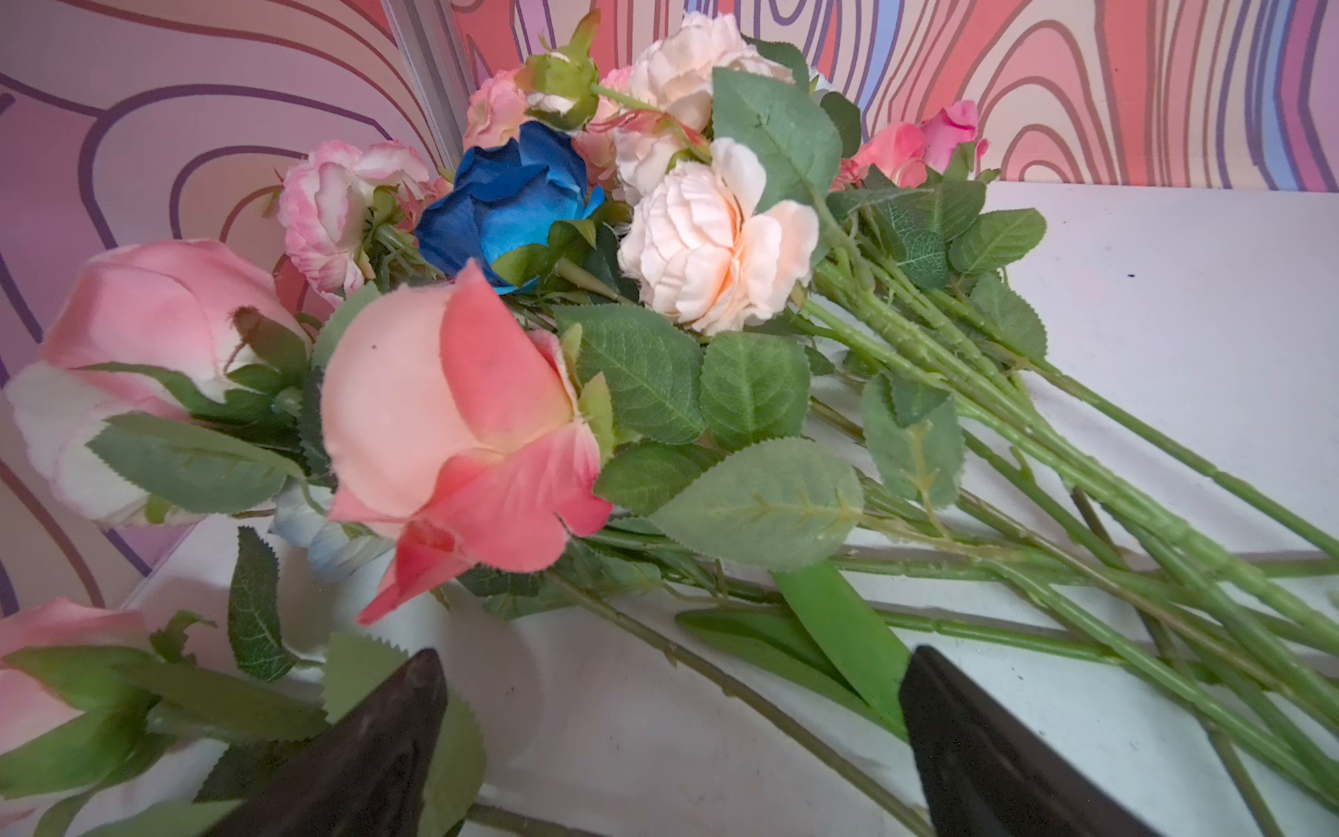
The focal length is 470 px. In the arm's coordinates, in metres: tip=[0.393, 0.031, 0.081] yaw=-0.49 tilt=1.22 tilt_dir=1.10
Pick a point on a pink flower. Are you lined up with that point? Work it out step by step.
Pink flower: pixel (462, 448)
Where the gripper would land if lowered straight down: (678, 751)
Error right in the picture ~ -0.046 m
Error up in the picture ~ 0.040 m
Picture right, in the arm's axes = (cos(yaw), sin(yaw)) = (cos(-0.49), sin(-0.49)) = (0.882, -0.471)
Picture up, in the arm's axes = (-sin(yaw), cos(yaw)) = (0.471, 0.882)
Move = error right * picture right + error up * picture up = -0.046 * (0.882, -0.471) + 0.040 * (0.471, 0.882) = (-0.022, 0.057) m
New position = tip + move = (0.393, 0.031) + (-0.022, 0.057) = (0.371, 0.088) m
Length of the move = sqrt((-0.022)**2 + 0.057**2) = 0.061 m
Lined up (within 0.02 m)? 0.061 >= 0.02, so no
